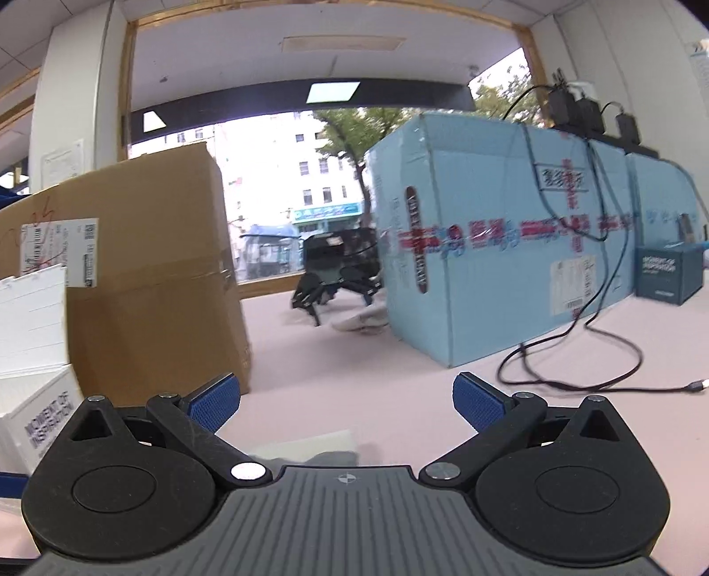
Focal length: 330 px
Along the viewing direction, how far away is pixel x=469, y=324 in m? Approximately 0.35 m.
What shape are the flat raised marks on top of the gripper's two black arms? They are round, like discs.
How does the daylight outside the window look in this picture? Very bright, partly washed out
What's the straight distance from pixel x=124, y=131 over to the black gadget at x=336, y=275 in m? roughly 1.90 m
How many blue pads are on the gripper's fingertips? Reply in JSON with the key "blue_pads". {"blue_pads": 2}
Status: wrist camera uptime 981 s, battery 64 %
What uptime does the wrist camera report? 981 s
